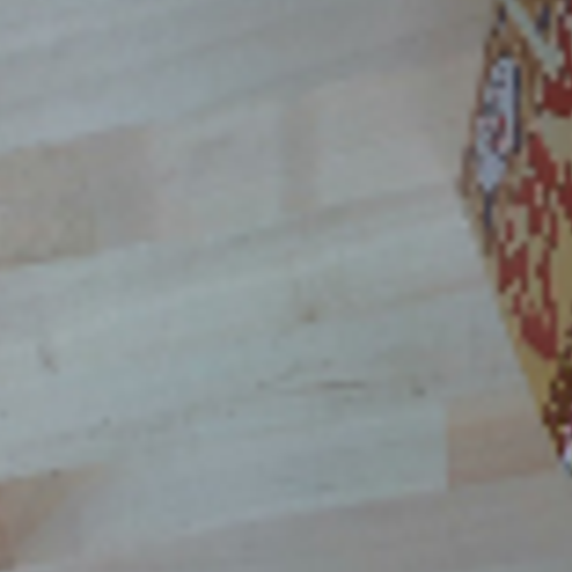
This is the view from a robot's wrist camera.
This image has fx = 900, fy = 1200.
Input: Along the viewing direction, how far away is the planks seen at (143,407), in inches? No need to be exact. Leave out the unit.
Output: 15
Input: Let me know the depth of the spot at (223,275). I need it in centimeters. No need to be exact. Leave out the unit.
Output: 36
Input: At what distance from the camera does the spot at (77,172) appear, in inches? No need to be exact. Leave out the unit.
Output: 14
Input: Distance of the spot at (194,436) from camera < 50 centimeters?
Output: Yep
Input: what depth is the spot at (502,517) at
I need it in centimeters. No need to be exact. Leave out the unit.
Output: 41
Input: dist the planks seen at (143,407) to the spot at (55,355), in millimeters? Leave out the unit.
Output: 40
